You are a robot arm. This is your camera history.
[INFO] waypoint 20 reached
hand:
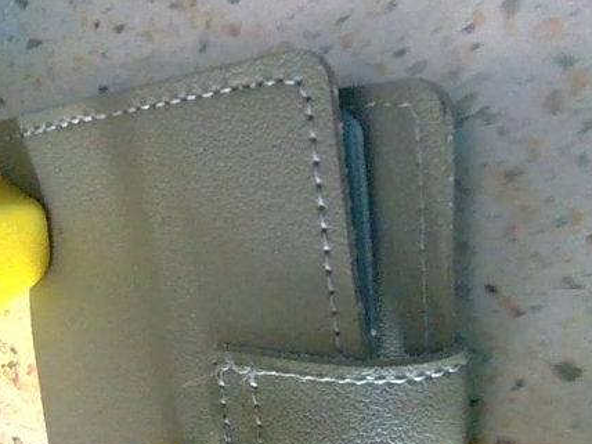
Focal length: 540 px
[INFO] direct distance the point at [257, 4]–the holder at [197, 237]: 0.039m.
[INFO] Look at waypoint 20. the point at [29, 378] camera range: 0.122m.
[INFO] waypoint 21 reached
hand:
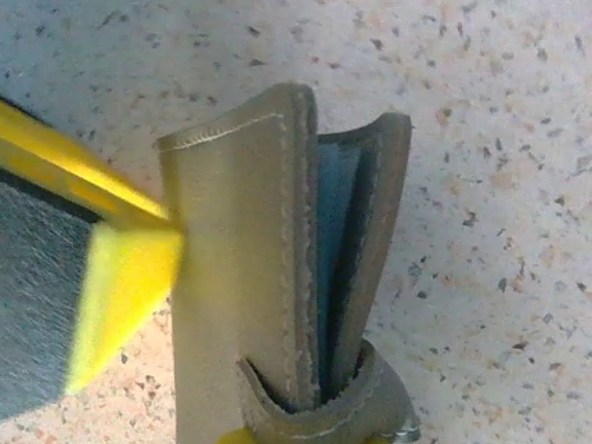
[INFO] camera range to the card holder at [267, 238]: 0.092m.
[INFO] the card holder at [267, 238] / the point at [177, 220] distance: 0.045m.
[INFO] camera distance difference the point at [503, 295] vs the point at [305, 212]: 0.042m.
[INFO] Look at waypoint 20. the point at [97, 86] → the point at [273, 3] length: 0.037m.
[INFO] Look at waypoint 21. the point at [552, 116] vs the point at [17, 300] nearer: The point at [17, 300].
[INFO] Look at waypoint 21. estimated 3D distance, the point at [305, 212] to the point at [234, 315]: 0.033m.
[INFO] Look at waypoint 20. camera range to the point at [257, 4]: 0.090m.
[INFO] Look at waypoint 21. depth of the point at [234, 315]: 0.107m.
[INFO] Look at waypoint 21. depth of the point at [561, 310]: 0.124m.
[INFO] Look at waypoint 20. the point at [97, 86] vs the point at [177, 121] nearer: The point at [177, 121].
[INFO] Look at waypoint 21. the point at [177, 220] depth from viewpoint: 0.131m.
